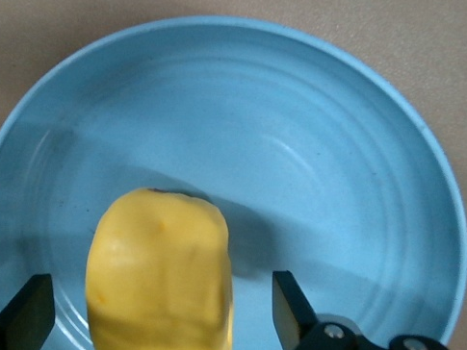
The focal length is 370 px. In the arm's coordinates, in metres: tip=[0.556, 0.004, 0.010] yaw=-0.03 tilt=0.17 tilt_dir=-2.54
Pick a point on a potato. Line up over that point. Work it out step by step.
Potato: pixel (161, 282)
Going straight down, the gripper lands at: (163, 283)
Gap right in the image ≈ 0.005 m
Gap up in the image ≈ 0.019 m
Image right, in the arm's axes = (cos(yaw), sin(yaw)) = (cos(-0.03), sin(-0.03)) = (1.000, -0.030)
Image up, in the arm's axes = (-sin(yaw), cos(yaw)) = (0.030, 1.000)
Move = gap right × image right + gap up × image up = 0.005 × (1.000, -0.030) + 0.019 × (0.030, 1.000) = (0.006, 0.019) m
Target = tip + move = (0.556, 0.004) + (0.006, 0.019) = (0.562, 0.023) m
Length of the move = √(0.006² + 0.019²) = 0.01992 m
Lined up before the move (within 0.02 m)? 0.01992 < 0.02, so yes
